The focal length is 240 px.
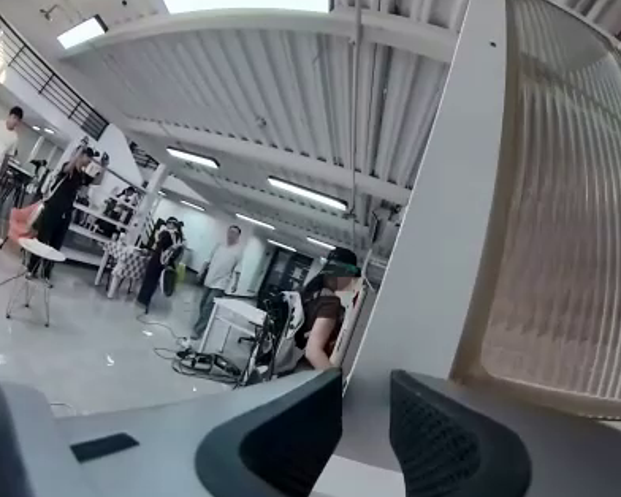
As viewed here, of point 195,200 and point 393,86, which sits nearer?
point 393,86

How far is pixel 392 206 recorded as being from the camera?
3317 mm

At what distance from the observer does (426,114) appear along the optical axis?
1642 millimetres

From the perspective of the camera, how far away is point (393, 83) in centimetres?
152.5

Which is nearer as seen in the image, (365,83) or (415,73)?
(415,73)

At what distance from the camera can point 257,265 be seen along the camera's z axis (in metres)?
4.875

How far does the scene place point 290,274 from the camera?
4.839 meters

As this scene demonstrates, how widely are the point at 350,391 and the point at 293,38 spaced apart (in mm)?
2152

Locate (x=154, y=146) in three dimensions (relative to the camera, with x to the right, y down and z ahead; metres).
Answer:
(-3.134, -1.973, 4.394)

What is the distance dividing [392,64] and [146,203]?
202.20 inches

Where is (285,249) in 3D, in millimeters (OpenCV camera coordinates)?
(-503, 15, 5001)

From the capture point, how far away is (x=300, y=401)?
77mm

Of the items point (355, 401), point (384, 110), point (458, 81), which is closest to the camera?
point (355, 401)

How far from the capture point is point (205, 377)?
2514mm

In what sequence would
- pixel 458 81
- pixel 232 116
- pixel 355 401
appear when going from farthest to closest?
pixel 232 116 → pixel 458 81 → pixel 355 401

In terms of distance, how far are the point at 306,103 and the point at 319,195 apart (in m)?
1.236

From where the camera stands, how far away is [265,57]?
179.3 cm

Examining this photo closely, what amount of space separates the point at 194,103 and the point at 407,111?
271.9 centimetres

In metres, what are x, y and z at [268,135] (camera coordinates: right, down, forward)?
(-0.572, -1.435, 2.999)

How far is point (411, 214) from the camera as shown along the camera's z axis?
0.111 metres

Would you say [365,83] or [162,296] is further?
[162,296]

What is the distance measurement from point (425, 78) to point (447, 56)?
397 mm
